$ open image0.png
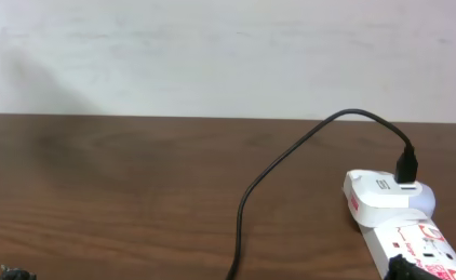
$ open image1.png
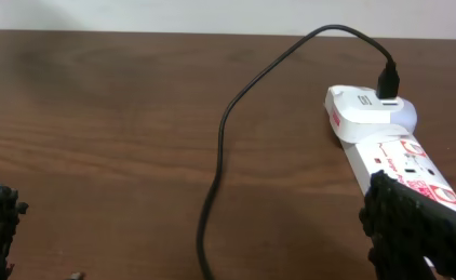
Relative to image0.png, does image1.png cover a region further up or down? down
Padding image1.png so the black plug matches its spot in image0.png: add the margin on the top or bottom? top
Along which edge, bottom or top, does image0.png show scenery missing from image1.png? top
